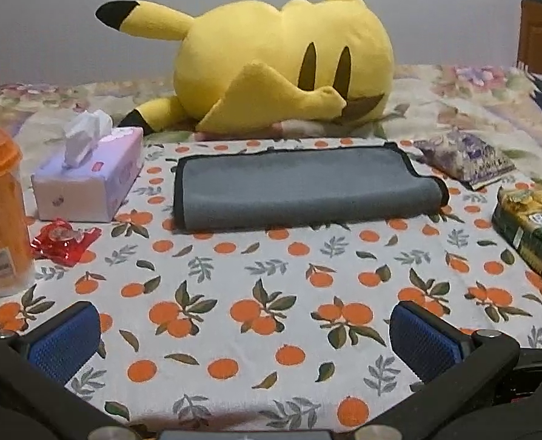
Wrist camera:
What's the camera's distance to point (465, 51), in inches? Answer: Looks like 69.2in.
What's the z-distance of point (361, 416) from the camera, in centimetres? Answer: 26.1cm or so.
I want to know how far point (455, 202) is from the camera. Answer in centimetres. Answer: The depth is 50.8cm.
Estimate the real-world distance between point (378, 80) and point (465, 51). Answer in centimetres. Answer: ~133.8cm
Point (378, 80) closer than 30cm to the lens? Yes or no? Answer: No.
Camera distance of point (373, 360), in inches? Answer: 11.9in, roughly.
